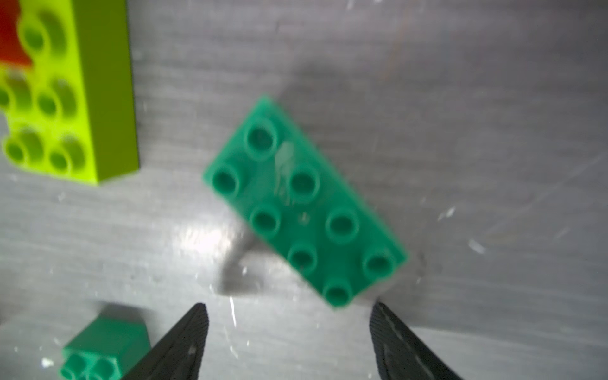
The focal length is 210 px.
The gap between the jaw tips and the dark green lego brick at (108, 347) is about 99 millimeters.
